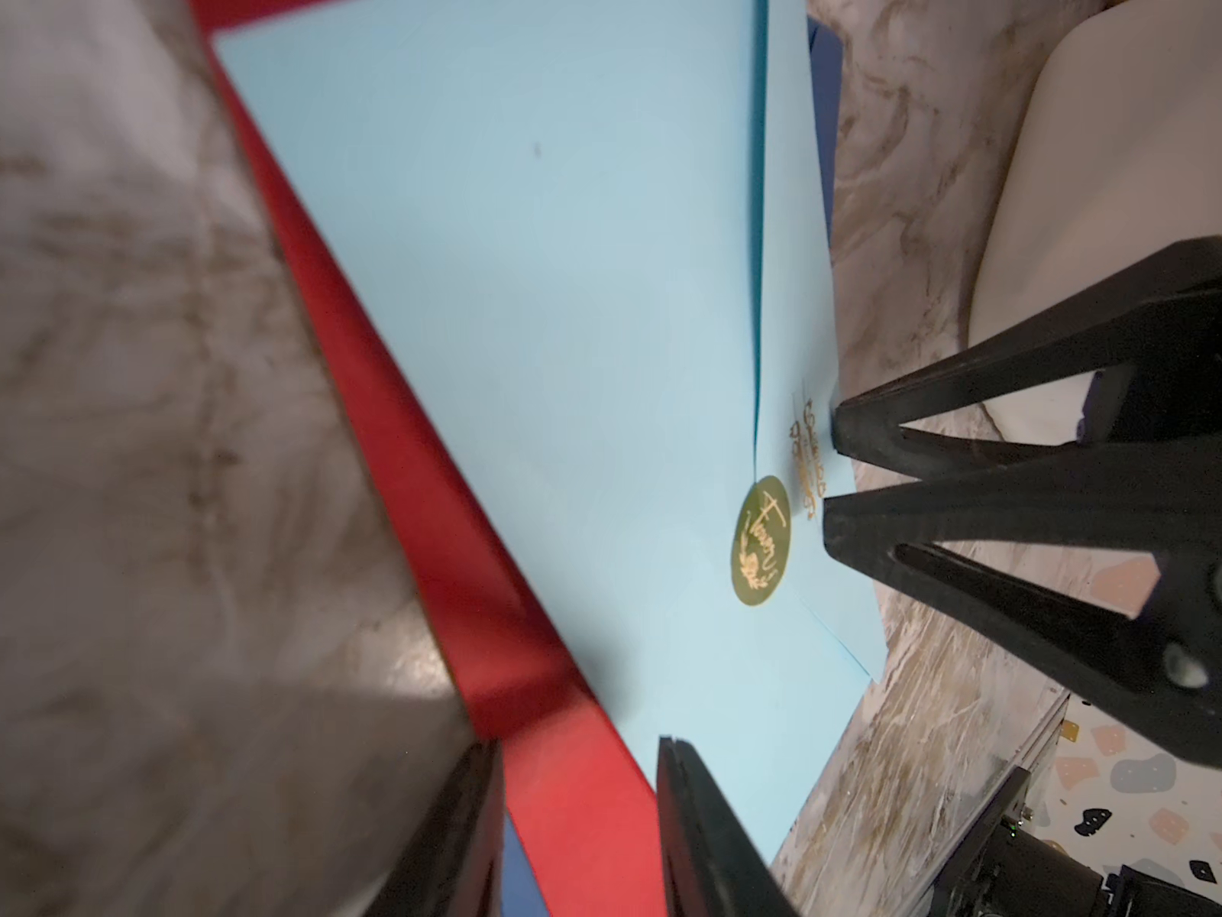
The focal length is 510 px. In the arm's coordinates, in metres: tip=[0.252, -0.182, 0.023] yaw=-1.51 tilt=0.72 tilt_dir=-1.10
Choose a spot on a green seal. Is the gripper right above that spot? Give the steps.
Green seal: pixel (762, 529)
Spot straight below the gripper: (551, 734)
Gap right in the image ≈ 0.067 m
Gap up in the image ≈ 0.028 m
Image right, in the arm's axes = (cos(yaw), sin(yaw)) = (cos(-1.51), sin(-1.51)) = (0.061, -0.998)
Image up, in the arm's axes = (-sin(yaw), cos(yaw)) = (0.998, 0.061)
Move = gap right × image right + gap up × image up = 0.067 × (0.061, -0.998) + 0.028 × (0.998, 0.061) = (0.032, -0.065) m
New position = tip + move = (0.252, -0.182) + (0.032, -0.065) = (0.284, -0.247) m
Distance to move = √(0.032² + (-0.065)²) = 0.072 m
Lined up (within 0.02 m)? 0.072 ≥ 0.02, so no
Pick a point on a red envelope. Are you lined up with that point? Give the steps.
Red envelope: pixel (579, 794)
Spot straight below the gripper: (551, 734)
Gap right in the image ≈ 0.007 m
Gap up in the image ≈ -0.017 m
Image right, in the arm's axes = (cos(yaw), sin(yaw)) = (cos(-1.51), sin(-1.51)) = (0.061, -0.998)
Image up, in the arm's axes = (-sin(yaw), cos(yaw)) = (0.998, 0.061)
Move = gap right × image right + gap up × image up = 0.007 × (0.061, -0.998) + (-0.017) × (0.998, 0.061) = (-0.017, -0.008) m
New position = tip + move = (0.252, -0.182) + (-0.017, -0.008) = (0.235, -0.190) m
Distance to move = √((-0.017)² + (-0.008)²) = 0.019 m
Lined up (within 0.02 m)? 0.019 < 0.02, so yes
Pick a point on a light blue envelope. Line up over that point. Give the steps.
Light blue envelope: pixel (548, 170)
Spot straight below the gripper: (551, 734)
Gap right in the image ≈ -0.002 m
Gap up in the image ≈ 0.095 m
Image right, in the arm's axes = (cos(yaw), sin(yaw)) = (cos(-1.51), sin(-1.51)) = (0.061, -0.998)
Image up, in the arm's axes = (-sin(yaw), cos(yaw)) = (0.998, 0.061)
Move = gap right × image right + gap up × image up = -0.002 × (0.061, -0.998) + 0.095 × (0.998, 0.061) = (0.095, 0.008) m
New position = tip + move = (0.252, -0.182) + (0.095, 0.008) = (0.347, -0.174) m
Distance to move = √(0.095² + 0.008²) = 0.095 m
Lined up before the move (within 0.02 m)? 0.095 ≥ 0.02, so no
